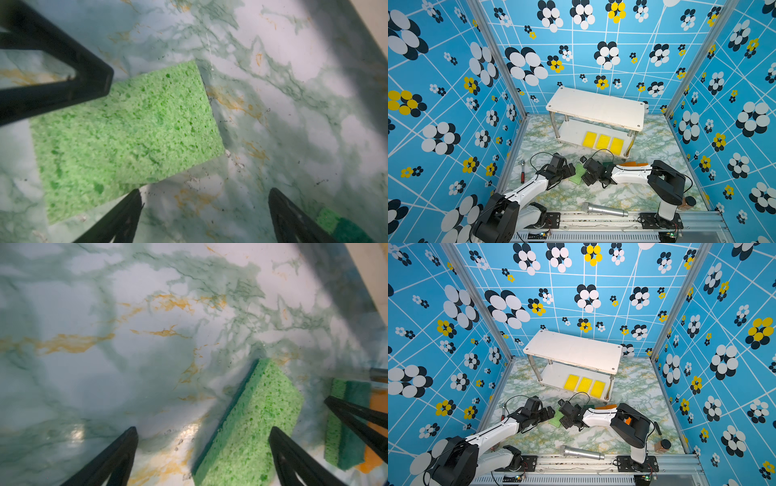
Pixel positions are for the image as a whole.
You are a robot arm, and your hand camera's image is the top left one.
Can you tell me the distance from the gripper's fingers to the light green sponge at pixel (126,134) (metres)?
0.066 metres
